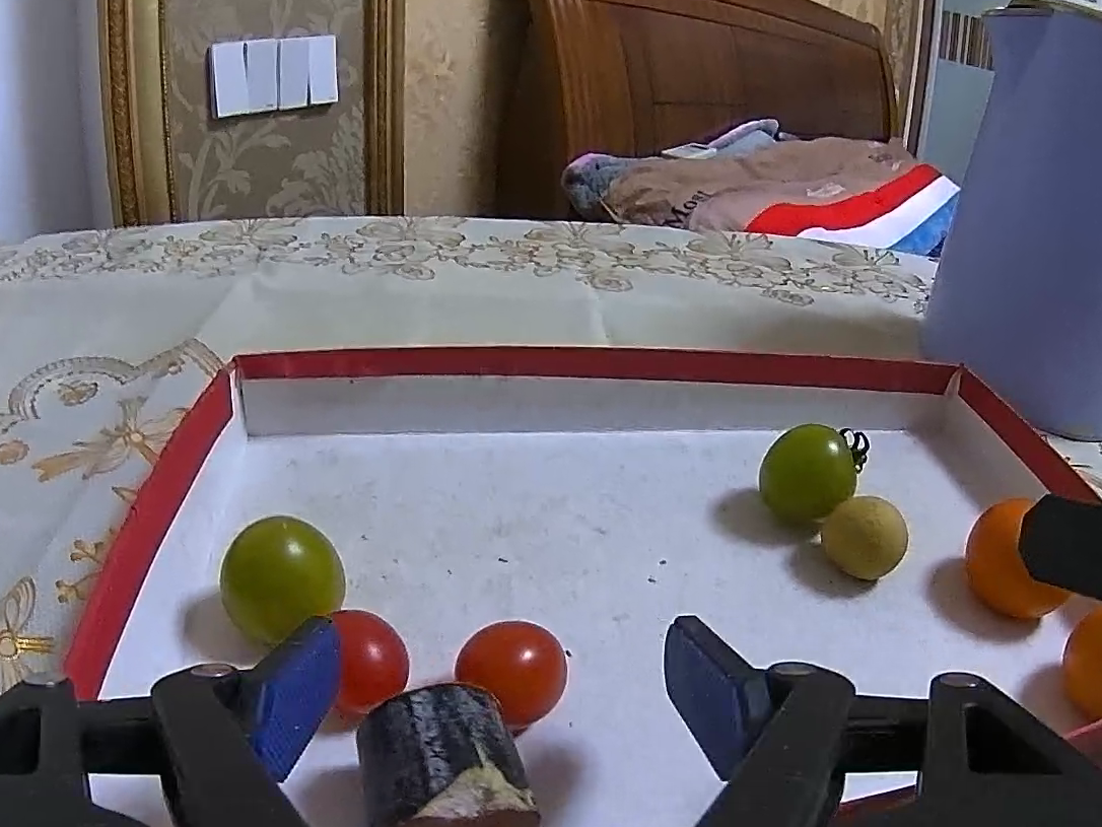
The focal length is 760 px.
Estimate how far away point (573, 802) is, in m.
0.166
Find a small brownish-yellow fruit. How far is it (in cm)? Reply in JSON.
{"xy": [864, 536], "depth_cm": 22.3}
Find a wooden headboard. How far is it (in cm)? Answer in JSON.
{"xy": [649, 51], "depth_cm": 122.4}
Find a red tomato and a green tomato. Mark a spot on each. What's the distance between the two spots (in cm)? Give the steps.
Red tomato: pixel (513, 660), depth ≈ 17.5 cm
Green tomato: pixel (283, 577), depth ≈ 18.8 cm
Difference across the image ≈ 6.1 cm
Depth difference = 18.8 - 17.5 = 1.3 cm
Total distance = √(difference across the image² + depth difference²) = √(6.1² + 1.3²) = 6.2 cm
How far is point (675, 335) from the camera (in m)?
0.400
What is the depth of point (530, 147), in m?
1.147
